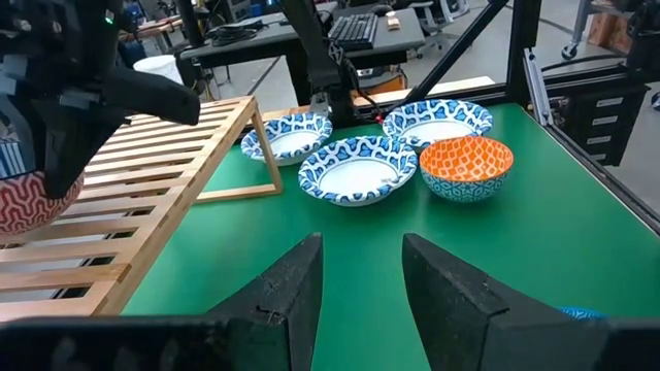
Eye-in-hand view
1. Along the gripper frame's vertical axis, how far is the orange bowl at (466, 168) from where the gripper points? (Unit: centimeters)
The gripper should go 8.5 centimeters down.
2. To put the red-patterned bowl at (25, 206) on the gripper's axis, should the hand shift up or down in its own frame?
Go down.
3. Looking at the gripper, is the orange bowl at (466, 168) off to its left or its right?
That's right.
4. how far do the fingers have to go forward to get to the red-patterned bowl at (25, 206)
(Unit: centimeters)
Roughly 11.7 centimeters.
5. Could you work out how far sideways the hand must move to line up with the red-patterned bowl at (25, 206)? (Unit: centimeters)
That's 22.7 centimeters left.
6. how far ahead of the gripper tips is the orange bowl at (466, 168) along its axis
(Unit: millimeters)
381 millimeters forward.
